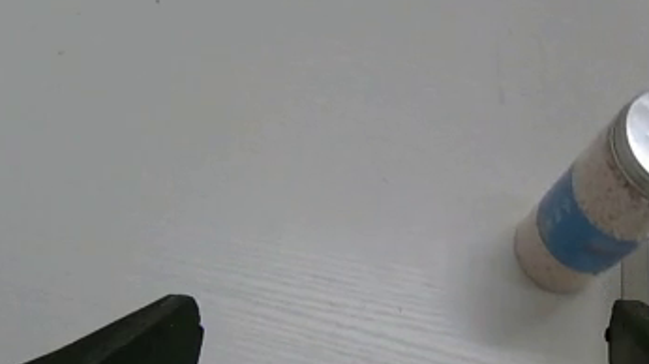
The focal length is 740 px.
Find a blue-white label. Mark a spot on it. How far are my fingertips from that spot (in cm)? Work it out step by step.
Where the fingertips would meet: at (400, 315), depth ≈ 14.9 cm
Blue-white label: at (584, 248), depth ≈ 40.7 cm
Ahead = object depth - fingertip depth = 40.7 - 14.9 = 25.8 cm
Right of the fingertips ≈ 9.2 cm
Down from the fingertips ≈ -0.8 cm
Straight-line distance = √(ahead² + right² + down²) = √(25.8² + 9.2² + (-0.8)²) = 27.4 cm
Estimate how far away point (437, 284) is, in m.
0.450
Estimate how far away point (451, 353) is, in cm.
43.5
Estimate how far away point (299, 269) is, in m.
0.432
